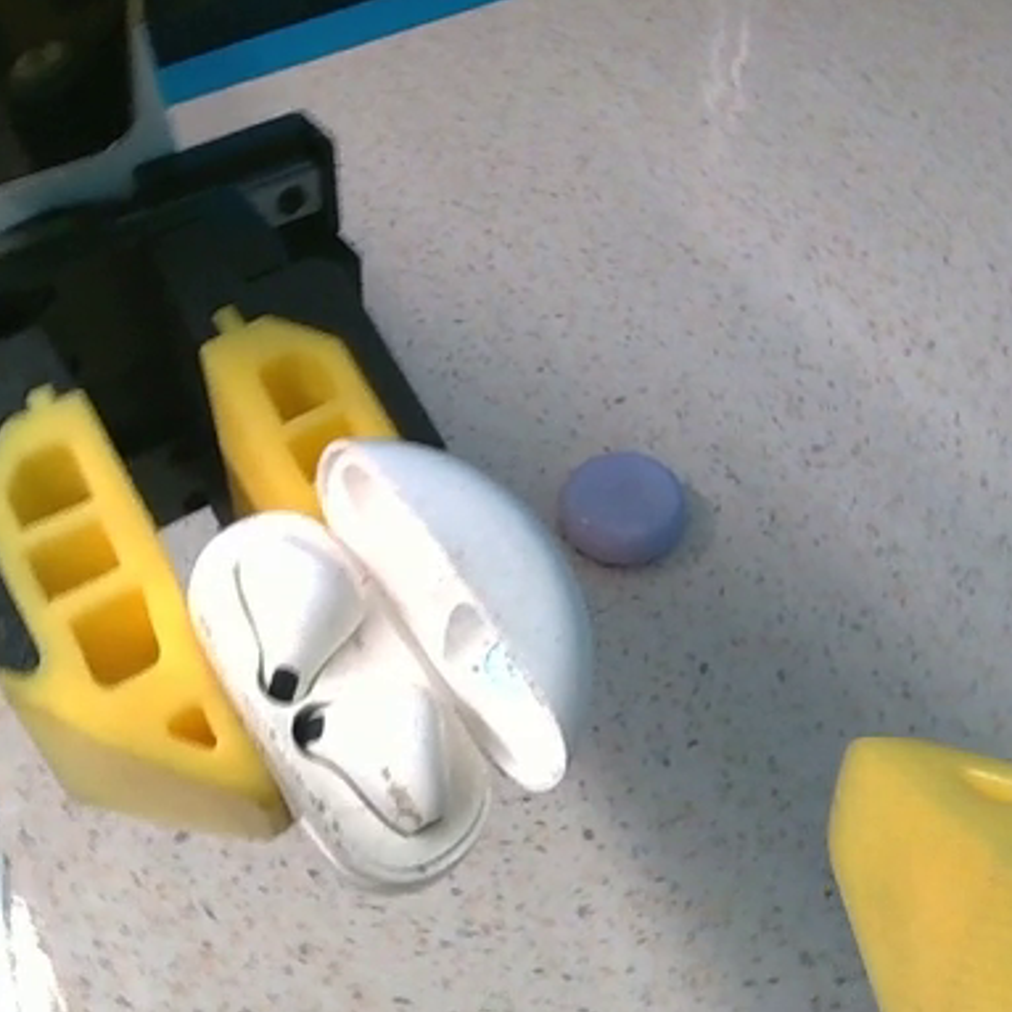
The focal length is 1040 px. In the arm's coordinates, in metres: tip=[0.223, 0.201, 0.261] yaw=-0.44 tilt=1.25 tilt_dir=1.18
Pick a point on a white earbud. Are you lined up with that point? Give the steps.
White earbud: pixel (291, 624)
Going straight down, the gripper lands at: (442, 911)
Gap right in the picture ~ -0.015 m
Gap up in the picture ~ 0.026 m
Picture right, in the arm's axes = (cos(yaw), sin(yaw)) = (cos(-0.44), sin(-0.44)) = (0.905, -0.426)
Picture up, in the arm's axes = (-sin(yaw), cos(yaw)) = (0.426, 0.905)
Move = gap right * picture right + gap up * picture up = -0.015 * (0.905, -0.426) + 0.026 * (0.426, 0.905) = (-0.002, 0.030) m
Goal = tip + move = (0.223, 0.201) + (-0.002, 0.030) = (0.221, 0.231) m
Distance to move = sqrt((-0.002)**2 + 0.030**2) = 0.030 m
Lined up (within 0.02 m)? 0.030 >= 0.02, so no
